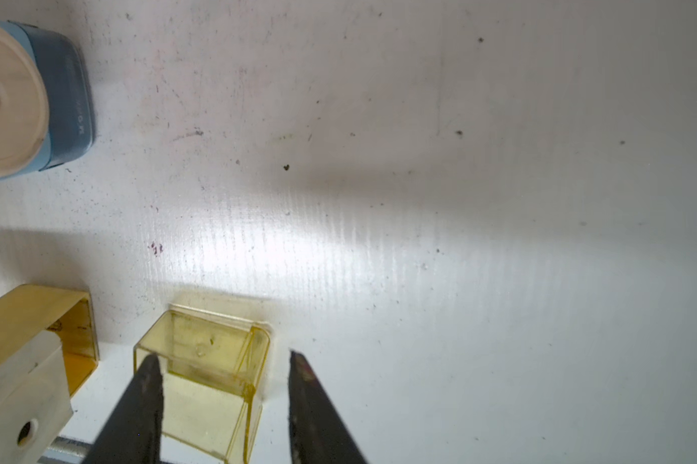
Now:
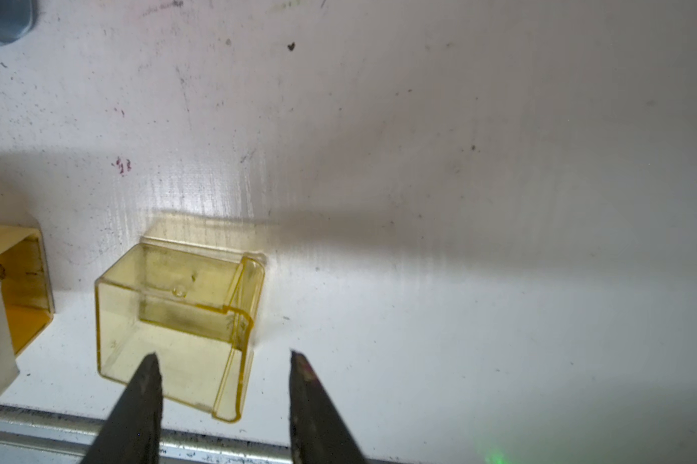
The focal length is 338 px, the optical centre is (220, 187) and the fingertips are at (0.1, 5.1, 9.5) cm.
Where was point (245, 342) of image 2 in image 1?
[252, 395]
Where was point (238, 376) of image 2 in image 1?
[245, 427]
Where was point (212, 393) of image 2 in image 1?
[225, 441]
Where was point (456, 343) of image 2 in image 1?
[438, 411]
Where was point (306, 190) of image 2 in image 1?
[302, 275]
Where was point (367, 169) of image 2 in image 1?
[352, 262]
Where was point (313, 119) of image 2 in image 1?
[306, 222]
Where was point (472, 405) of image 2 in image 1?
out of view
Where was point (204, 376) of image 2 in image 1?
[219, 426]
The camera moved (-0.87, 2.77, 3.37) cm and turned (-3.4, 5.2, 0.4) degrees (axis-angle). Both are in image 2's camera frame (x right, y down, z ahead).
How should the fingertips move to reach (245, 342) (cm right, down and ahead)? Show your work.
In image 1: (252, 395)
Lens distortion: small, but non-square pixels can throw off triangulation
Depth by eye ≈ 13.4 cm
Right of the camera ≈ 1.0 cm
Down from the camera ≈ 5.7 cm
From the fingertips = (right, down, depth) - fingertips = (1.0, 5.7, 13.4) - (0.1, 5.1, 9.5) = (0.9, 0.6, 3.9) cm
Between the fingers? no
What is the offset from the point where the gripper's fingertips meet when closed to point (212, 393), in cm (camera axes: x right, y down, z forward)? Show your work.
In image 1: (225, 441)
Lens distortion: small, but non-square pixels can throw off triangulation
Depth by eye ≈ 13.0 cm
Right of the camera ≈ -0.3 cm
Down from the camera ≈ 7.4 cm
From the fingertips = (right, down, depth) - fingertips = (-0.3, 7.4, 13.0) - (0.1, 5.1, 9.5) = (-0.4, 2.3, 3.5) cm
Between the fingers? no
